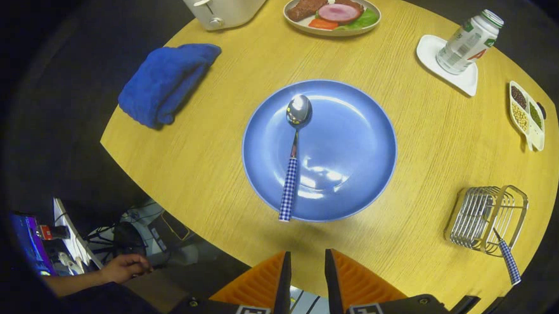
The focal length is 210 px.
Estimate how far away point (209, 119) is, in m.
0.31
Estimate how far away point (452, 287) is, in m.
0.24
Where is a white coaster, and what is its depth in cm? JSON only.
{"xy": [430, 53], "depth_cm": 28.8}
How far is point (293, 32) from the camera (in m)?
0.32
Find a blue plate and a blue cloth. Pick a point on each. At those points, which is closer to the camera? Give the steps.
Blue plate: at (355, 152), depth ~ 27.7 cm
Blue cloth: at (168, 82), depth ~ 25.1 cm
Compare the depths: 25.1 < 27.7
Answer: blue cloth
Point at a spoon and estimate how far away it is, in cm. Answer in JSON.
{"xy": [293, 155], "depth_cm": 27.1}
